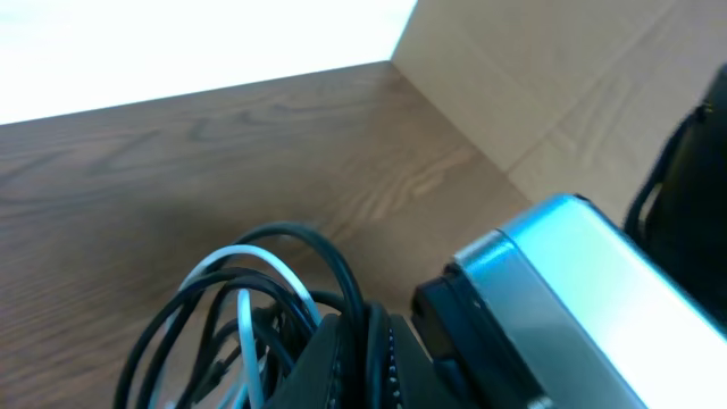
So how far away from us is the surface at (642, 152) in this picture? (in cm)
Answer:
Depth: 64.6 centimetres.
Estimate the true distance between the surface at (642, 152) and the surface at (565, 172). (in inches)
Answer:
Approximately 5.3 inches.
